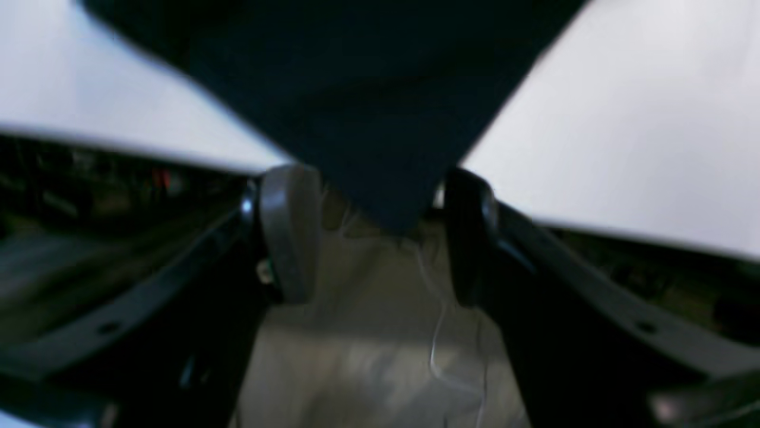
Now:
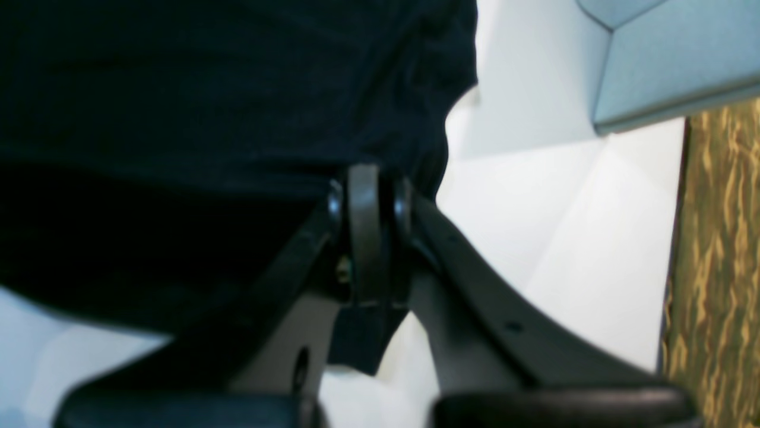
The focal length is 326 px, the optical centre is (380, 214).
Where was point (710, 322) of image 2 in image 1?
out of view
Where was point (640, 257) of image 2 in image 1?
out of view
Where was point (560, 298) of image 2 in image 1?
out of view
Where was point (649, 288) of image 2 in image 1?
out of view
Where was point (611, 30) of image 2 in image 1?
out of view
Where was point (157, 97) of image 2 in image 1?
out of view
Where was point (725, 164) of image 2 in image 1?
out of view
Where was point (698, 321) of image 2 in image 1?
out of view
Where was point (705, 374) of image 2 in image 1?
out of view
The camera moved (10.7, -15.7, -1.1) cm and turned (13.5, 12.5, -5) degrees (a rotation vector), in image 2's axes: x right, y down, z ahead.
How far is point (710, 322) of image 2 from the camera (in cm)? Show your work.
Match in image 1: out of view, so can't triangulate
Estimated depth ≈ 36.5 cm
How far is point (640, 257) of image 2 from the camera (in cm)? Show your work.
Match in image 1: out of view, so can't triangulate
Estimated depth ≈ 32.8 cm
